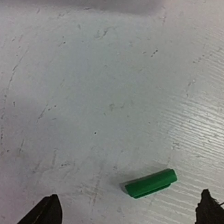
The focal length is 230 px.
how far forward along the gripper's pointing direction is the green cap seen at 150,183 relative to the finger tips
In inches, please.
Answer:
2.6 inches
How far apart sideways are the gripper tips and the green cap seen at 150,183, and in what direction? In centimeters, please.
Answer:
Right 1.5 centimeters
